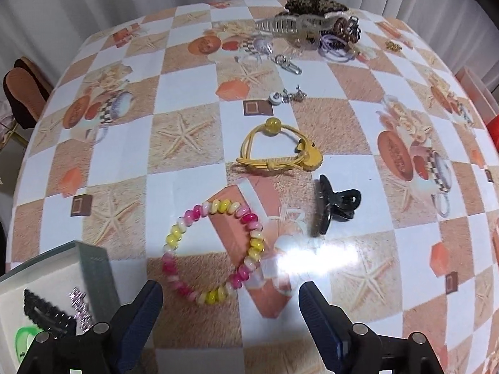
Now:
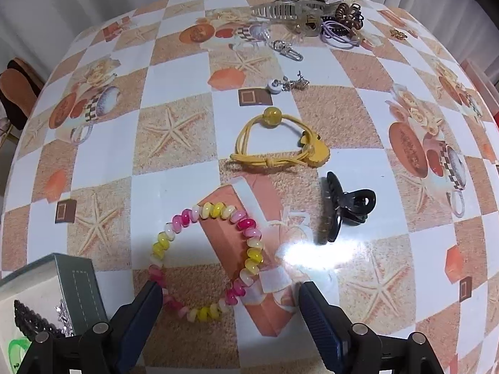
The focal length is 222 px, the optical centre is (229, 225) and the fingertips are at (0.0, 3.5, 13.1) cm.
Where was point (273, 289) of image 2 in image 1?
[272, 275]
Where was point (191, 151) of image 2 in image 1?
[201, 154]
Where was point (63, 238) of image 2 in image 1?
[78, 230]
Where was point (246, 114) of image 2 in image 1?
[250, 123]
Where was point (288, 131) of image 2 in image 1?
[287, 139]
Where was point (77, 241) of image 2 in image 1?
[93, 233]
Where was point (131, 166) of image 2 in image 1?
[146, 166]
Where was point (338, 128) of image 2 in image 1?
[331, 137]
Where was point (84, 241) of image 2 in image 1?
[100, 232]
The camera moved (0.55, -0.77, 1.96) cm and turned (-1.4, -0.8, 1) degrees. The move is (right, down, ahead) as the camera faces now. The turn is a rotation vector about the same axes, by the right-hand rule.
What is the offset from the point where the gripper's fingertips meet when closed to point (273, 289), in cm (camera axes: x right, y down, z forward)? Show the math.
Match in image 1: (272, 275)
Lens distortion: small
Corrected for the turn = (272, 275) rotated by (1.4, 0.8, -1) degrees = (276, 269)
Disparity in y = 269 − 289 = -20 px
Pixels from centre = 269 − 225 = 44 px
Depth = (focal length × move down − pixels from centre × move ahead) ÷ disparity = (222 × (-0.77) − 44 × 1.96) ÷ (-20) = (-170.94 − 86.24) ÷ (-20) = -257.18 ÷ (-20) = 12.9 cm
Right of the camera ≈ 2.7 cm
Down from the camera ≈ 3.9 cm
From the fingertips = (right, down, depth) − fingertips = (2.7, 3.9, 12.9) − (0.0, 3.5, 13.1) = (2.7, 0.4, -0.2) cm
Would the fingertips close on that exact spot? maybe
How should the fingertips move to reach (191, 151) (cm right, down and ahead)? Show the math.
Match in image 1: (201, 154)
Lens distortion: small
Corrected for the turn = (201, 154) rotated by (1.4, 0.8, -1) degrees = (203, 149)
Disparity in x = 203 − 191 = 12 px
Pixels from centre = 203 − 229 = -26 px
Depth = (focal length × move right − pixels from centre × move ahead) ÷ disparity = (222 × 0.55 − (-26) × 1.96) ÷ 12 = (122.1 − (-50.96)) ÷ 12 = 173.06 ÷ 12 = 14.4 cm
Right of the camera ≈ -2.6 cm
Down from the camera ≈ -5.0 cm
From the fingertips = (right, down, depth) − fingertips = (-2.6, -5.0, 14.4) − (0.0, 3.5, 13.1) = (-2.6, -8.5, 1.3) cm
Would the fingertips close on that exact spot? no
